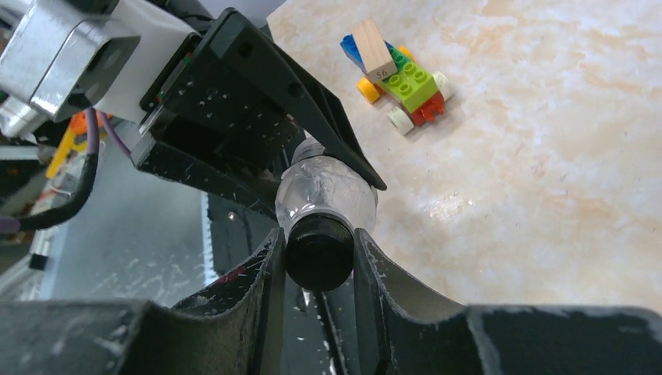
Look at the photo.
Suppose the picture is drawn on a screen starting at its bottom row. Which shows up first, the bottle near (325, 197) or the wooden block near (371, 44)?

the bottle

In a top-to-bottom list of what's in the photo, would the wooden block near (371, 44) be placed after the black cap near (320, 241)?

no

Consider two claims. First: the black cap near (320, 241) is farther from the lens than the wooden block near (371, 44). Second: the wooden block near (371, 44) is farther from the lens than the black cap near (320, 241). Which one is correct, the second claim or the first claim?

the second claim

